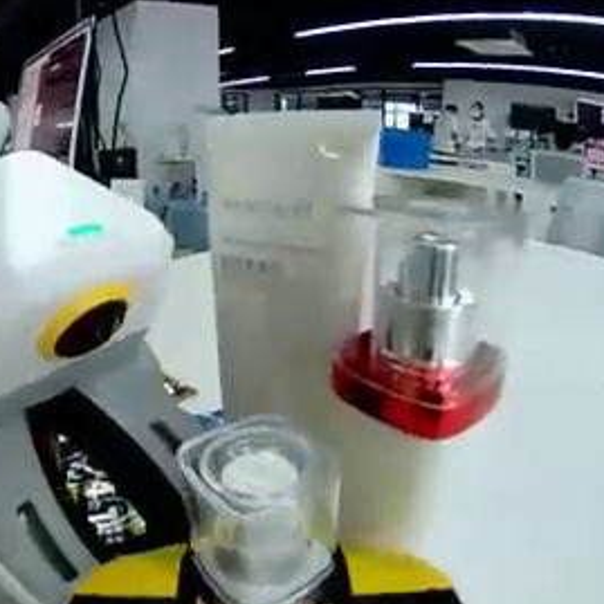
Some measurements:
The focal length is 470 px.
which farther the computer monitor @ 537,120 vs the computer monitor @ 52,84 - the computer monitor @ 537,120
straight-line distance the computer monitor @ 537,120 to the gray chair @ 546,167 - 196.5 centimeters
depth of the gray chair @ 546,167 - 269.6 centimeters
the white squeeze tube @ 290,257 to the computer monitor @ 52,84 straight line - 69.4 centimeters
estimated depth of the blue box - 267.2 centimeters
